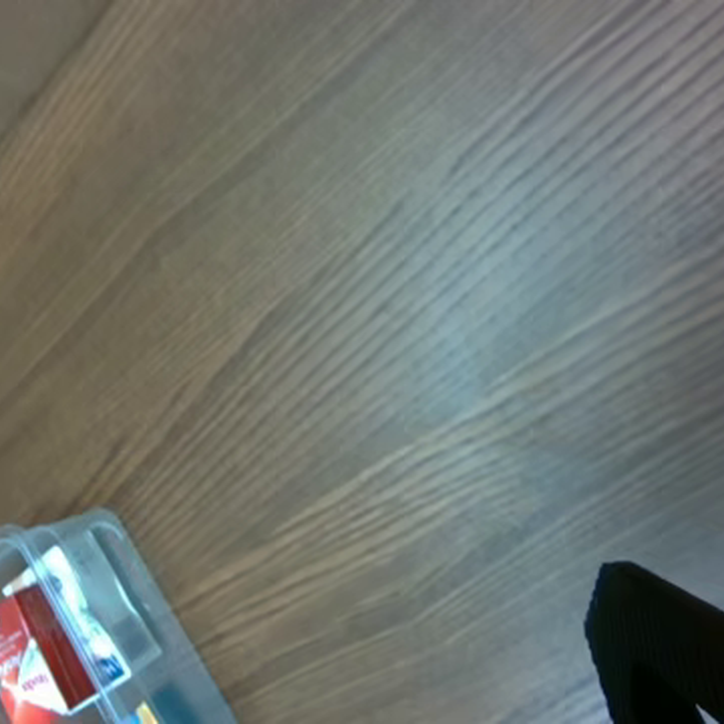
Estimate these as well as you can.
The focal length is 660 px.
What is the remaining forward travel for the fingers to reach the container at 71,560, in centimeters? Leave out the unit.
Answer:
26.3
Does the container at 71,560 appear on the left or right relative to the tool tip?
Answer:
left
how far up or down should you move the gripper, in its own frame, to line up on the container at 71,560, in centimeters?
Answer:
down by 22.7
